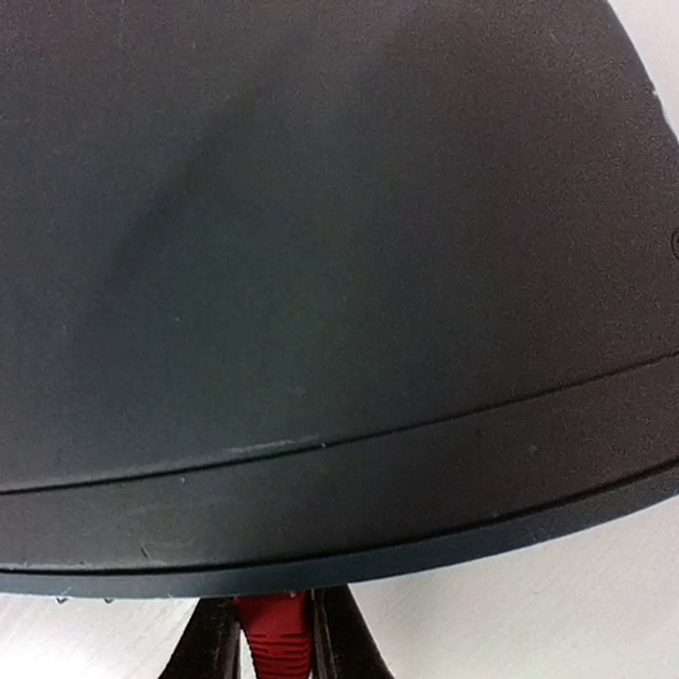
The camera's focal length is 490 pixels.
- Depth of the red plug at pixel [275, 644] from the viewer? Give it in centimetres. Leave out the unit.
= 7.1
